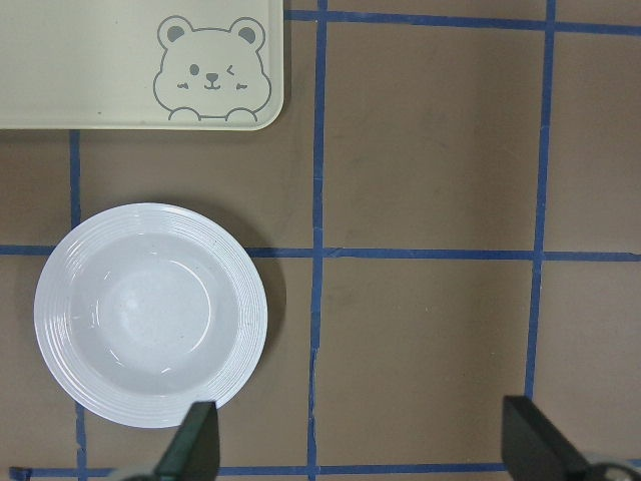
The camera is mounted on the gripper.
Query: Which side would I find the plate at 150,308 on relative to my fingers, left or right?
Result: It's left for the plate at 150,308.
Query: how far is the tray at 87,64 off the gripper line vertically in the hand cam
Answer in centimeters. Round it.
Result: 20 centimeters up.
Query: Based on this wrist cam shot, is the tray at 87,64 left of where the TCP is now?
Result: Yes.
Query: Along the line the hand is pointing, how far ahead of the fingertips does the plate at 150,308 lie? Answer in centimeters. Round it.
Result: Approximately 31 centimeters.
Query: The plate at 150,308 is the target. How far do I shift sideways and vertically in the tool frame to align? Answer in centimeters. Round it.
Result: Move the gripper 19 centimeters left and 5 centimeters down.
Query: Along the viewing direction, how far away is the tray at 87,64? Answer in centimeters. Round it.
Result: Estimated at 46 centimeters.
